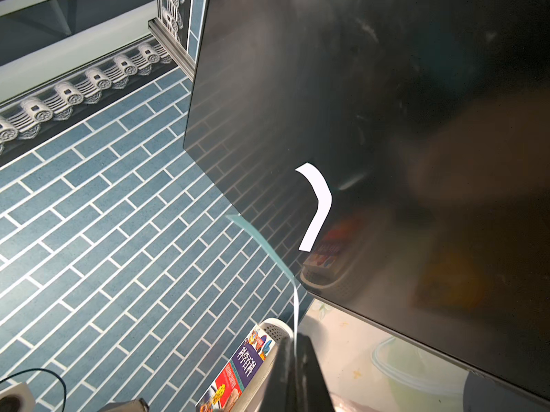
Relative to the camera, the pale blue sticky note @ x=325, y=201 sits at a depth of 19 centimetres.
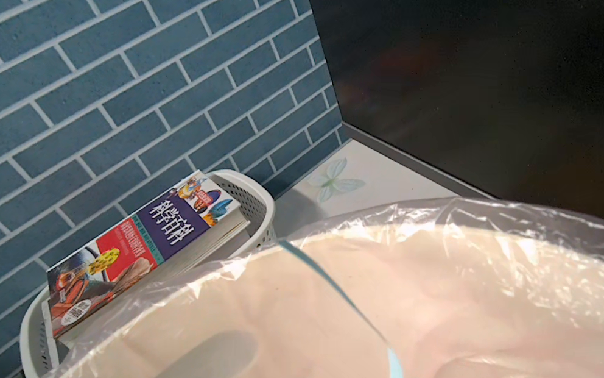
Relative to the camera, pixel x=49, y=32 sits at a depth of 57 centimetres.
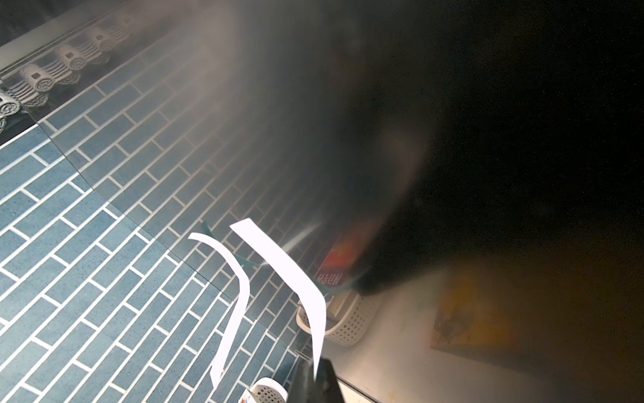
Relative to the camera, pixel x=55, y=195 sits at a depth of 53 centimetres.
